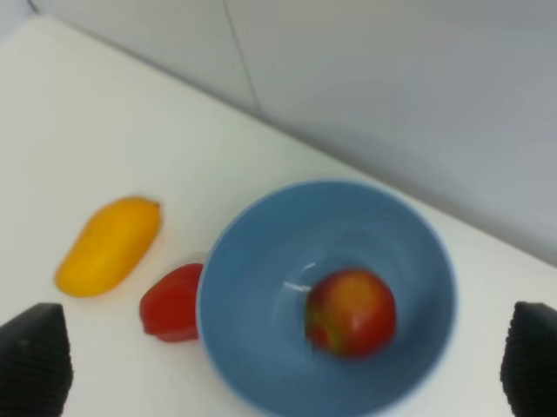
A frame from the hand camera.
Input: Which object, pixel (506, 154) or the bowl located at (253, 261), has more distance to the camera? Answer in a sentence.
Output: It would be the bowl located at (253, 261).
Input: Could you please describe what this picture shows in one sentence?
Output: A blue bowl holding a round red object sits on a white surface, with a yellow object and another red object beside it and dark gripper fingers at the left and right edges.
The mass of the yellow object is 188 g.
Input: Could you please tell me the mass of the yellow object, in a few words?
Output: 188 g
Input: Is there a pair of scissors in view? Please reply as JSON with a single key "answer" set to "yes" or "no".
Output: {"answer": "no"}
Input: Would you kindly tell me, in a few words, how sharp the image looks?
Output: Somewhat blurry and soft.
